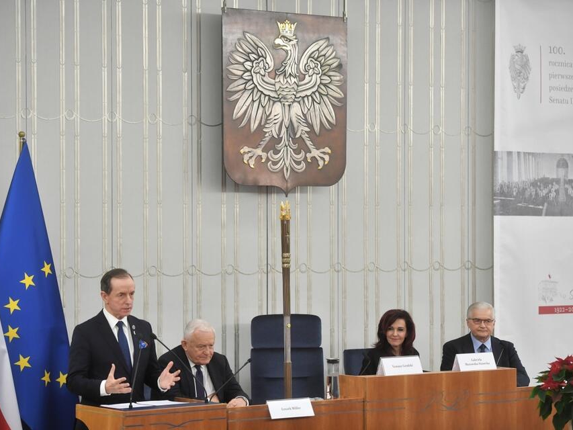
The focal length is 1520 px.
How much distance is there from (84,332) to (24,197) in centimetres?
171

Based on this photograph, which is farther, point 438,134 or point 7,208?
point 438,134

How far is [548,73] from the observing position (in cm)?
1226

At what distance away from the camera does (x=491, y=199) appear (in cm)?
1209

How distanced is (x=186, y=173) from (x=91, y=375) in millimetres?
2890

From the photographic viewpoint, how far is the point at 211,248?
10646 millimetres

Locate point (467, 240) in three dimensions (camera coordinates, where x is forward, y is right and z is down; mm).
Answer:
(11953, 1427, 204)

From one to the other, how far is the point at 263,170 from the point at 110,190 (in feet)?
3.85

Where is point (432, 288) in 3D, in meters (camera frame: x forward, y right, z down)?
(11.75, 1.13, 0.57)

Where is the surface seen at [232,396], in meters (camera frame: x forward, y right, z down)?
(8.67, -0.31, 1.03)

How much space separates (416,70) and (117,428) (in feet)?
19.5

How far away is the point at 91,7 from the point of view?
33.3 ft

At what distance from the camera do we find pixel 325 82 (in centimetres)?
1105

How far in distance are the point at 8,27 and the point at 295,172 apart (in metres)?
2.35

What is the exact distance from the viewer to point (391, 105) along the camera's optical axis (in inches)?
457

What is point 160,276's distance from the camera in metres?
10.4

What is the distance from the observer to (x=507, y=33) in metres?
12.0

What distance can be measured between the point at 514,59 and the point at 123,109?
3454 mm

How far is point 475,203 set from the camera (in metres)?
12.0
